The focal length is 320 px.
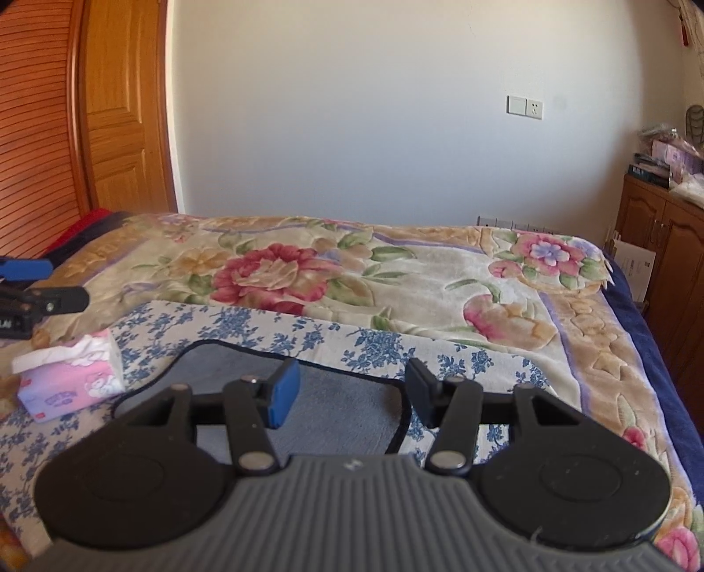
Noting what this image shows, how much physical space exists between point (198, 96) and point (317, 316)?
1.71 meters

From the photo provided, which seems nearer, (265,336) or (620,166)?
(265,336)

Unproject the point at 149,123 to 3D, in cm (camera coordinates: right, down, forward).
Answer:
(-116.2, -93.4, 141.1)

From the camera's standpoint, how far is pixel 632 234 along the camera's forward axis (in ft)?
3.53

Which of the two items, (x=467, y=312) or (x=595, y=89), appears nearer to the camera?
(x=467, y=312)

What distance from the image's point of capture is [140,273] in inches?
25.57

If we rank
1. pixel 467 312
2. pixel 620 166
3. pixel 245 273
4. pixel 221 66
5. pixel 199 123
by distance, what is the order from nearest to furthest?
pixel 467 312 → pixel 245 273 → pixel 620 166 → pixel 221 66 → pixel 199 123

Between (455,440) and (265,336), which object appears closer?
(455,440)

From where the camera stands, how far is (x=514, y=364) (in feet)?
1.25

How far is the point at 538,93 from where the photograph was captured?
1086 millimetres

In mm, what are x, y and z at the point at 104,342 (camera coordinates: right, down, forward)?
(-300, 66, 303)

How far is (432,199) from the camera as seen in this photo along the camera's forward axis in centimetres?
147.2

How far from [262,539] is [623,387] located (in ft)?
1.68

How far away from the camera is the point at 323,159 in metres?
1.51

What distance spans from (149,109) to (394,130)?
54.29 inches

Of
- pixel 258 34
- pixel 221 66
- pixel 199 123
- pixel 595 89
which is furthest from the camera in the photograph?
pixel 199 123

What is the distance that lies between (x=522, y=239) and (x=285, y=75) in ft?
4.36

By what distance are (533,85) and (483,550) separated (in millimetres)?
1607

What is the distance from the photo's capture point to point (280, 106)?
1.42 metres

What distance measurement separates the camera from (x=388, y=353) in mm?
411

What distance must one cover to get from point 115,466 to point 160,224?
3.360 ft

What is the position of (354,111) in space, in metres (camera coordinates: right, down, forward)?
(0.003, -0.821, 1.356)

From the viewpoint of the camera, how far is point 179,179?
5.763 feet
